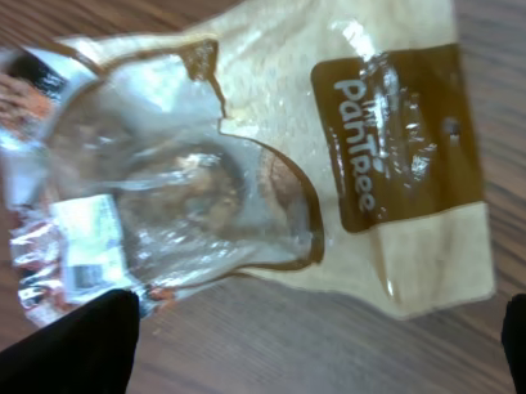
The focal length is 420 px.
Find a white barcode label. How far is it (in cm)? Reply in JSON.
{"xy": [93, 272], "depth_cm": 20.2}
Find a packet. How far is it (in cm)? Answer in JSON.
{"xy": [247, 144], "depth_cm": 19.6}
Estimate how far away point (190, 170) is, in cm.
19.9
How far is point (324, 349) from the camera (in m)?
0.208
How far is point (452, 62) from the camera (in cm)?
17.8
